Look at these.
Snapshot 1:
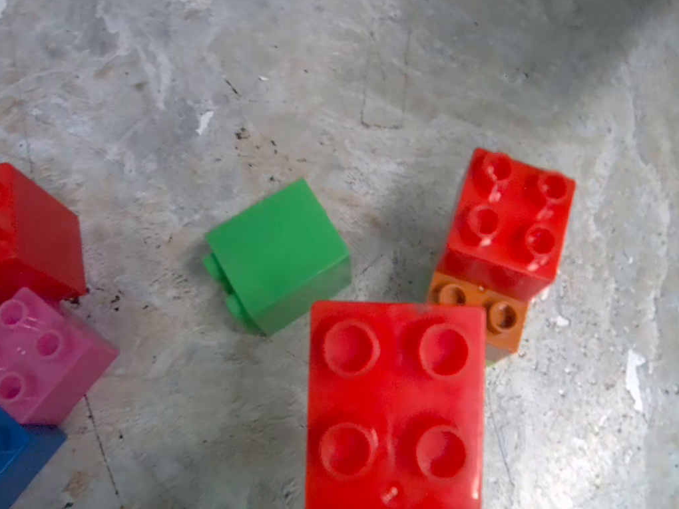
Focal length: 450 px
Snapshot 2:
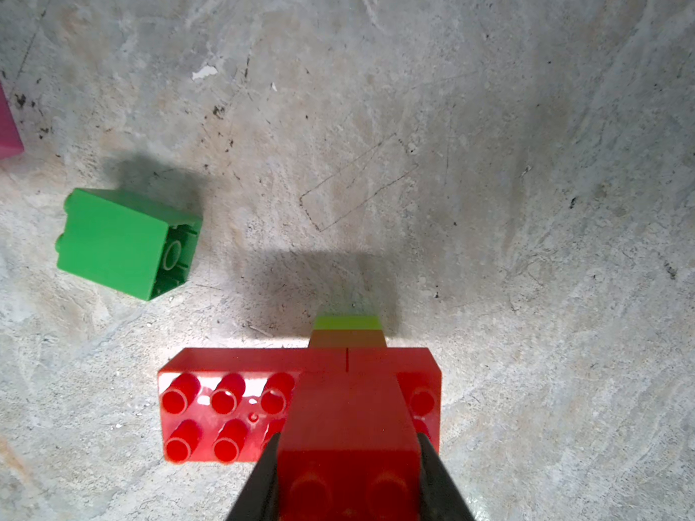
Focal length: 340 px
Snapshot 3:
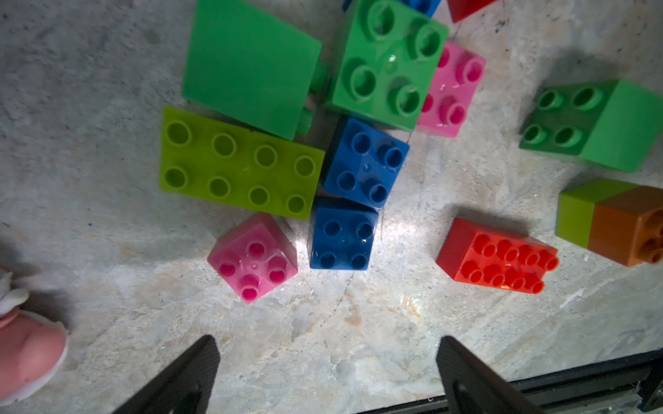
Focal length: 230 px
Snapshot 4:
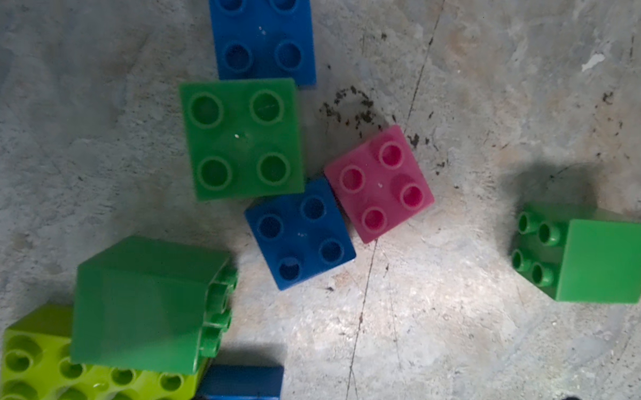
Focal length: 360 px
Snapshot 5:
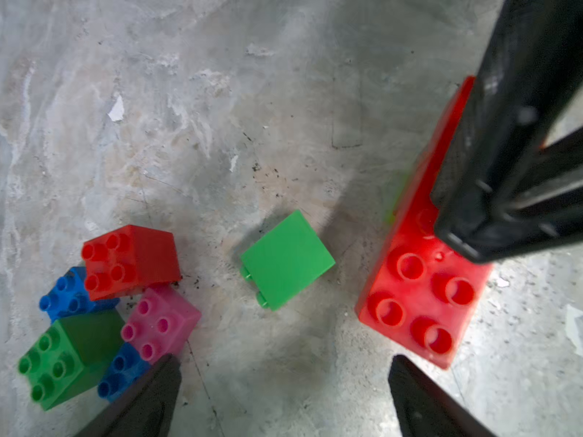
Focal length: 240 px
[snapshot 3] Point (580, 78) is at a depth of 13.2 centimetres.
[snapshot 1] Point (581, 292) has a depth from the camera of 17.5 centimetres.
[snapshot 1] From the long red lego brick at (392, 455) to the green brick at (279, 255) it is 8.5 centimetres.
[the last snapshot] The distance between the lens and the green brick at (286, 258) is 12.0 centimetres.
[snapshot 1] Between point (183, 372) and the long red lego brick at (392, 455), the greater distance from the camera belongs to point (183, 372).
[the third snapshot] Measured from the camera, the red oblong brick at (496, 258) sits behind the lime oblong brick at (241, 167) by 4.5 centimetres.
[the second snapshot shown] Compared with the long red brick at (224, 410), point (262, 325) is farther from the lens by 5.6 centimetres.
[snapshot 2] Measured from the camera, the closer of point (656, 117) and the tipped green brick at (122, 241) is the tipped green brick at (122, 241).
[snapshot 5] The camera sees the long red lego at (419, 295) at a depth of 9.7 centimetres.
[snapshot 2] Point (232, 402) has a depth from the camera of 11.5 centimetres.
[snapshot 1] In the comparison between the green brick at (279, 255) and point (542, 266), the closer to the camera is point (542, 266).
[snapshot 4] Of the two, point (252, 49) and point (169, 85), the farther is point (169, 85).
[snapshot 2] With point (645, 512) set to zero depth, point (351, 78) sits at -3.7 centimetres.
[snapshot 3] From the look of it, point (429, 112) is 10.0 centimetres from the camera.
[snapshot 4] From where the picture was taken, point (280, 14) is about 12.2 centimetres away.
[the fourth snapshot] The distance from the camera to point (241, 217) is 15.7 centimetres.
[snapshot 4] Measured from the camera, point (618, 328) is 16.6 centimetres away.
